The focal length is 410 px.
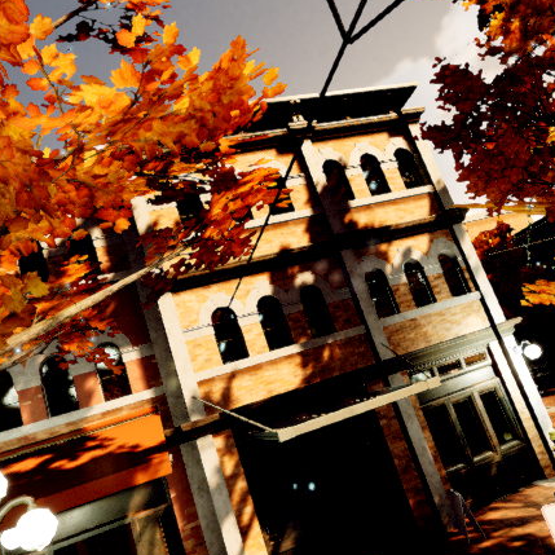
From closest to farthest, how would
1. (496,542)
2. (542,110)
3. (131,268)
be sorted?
(496,542), (542,110), (131,268)

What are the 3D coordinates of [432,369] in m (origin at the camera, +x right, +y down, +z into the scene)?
(3.36, 2.03, 8.99)

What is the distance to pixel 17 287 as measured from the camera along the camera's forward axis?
287 centimetres

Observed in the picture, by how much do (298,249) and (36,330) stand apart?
19.5 feet

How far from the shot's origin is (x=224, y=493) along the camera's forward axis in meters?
6.90

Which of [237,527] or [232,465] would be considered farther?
[232,465]

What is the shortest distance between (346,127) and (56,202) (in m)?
8.56

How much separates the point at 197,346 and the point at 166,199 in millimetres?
3408

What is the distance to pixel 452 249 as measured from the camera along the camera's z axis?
1009 cm

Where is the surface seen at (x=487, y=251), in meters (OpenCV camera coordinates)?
(14.16, -1.59, 29.20)

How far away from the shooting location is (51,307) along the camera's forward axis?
4.39 meters

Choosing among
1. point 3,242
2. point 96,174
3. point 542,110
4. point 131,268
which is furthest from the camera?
point 131,268

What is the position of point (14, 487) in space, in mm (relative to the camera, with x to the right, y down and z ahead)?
(-3947, 3146, 5721)

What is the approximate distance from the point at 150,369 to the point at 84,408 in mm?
1381

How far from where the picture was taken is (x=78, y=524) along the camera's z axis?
6840 millimetres

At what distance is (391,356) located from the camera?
8548 mm

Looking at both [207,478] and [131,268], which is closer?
[207,478]

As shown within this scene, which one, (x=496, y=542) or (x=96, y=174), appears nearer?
(x=96, y=174)

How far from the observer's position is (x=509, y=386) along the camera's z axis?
9.15 meters

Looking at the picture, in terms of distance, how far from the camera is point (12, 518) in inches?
196

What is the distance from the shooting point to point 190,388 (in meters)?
7.43

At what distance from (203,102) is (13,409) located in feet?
23.3

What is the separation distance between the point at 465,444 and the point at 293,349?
164 inches
